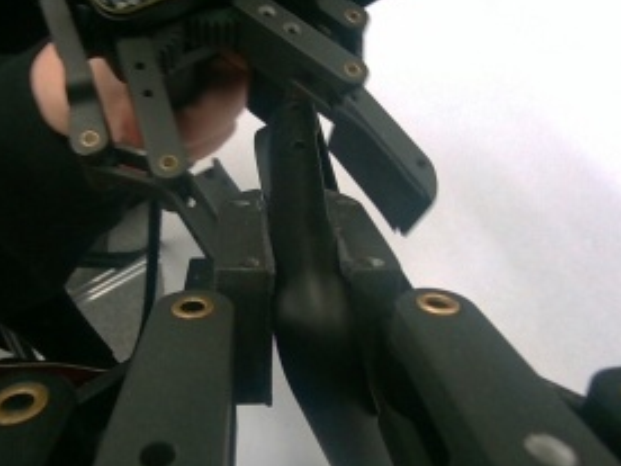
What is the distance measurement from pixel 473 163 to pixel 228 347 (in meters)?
0.293

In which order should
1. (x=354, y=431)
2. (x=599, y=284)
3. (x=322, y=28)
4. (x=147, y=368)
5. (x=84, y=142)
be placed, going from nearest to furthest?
(x=147, y=368), (x=354, y=431), (x=84, y=142), (x=322, y=28), (x=599, y=284)

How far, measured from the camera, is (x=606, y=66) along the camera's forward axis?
0.335 meters

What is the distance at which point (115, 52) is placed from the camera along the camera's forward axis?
0.149m

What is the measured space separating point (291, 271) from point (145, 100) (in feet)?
0.262

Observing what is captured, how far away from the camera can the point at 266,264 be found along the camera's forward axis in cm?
8.4

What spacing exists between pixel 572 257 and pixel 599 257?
0.037 ft

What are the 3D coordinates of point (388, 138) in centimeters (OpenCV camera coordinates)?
(1.9, -2.4, 12.9)

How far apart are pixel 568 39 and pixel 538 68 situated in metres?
0.031

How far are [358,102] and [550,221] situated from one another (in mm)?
188

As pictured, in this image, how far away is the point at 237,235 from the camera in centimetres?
9.5

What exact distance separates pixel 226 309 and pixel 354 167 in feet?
0.316

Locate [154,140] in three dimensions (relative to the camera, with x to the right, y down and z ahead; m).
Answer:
(-0.043, -0.026, 0.132)

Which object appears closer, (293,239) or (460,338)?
(460,338)

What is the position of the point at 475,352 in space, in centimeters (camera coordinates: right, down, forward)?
(2.1, 1.5, 6.4)

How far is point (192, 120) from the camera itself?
7.35 inches

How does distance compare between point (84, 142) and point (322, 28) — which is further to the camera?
point (322, 28)

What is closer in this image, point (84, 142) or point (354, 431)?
point (354, 431)

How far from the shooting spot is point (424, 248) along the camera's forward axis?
11.90 inches

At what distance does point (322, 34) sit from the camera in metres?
0.154

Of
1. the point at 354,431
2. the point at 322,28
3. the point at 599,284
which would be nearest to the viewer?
the point at 354,431

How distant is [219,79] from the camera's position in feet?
0.603

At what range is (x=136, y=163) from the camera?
0.448ft
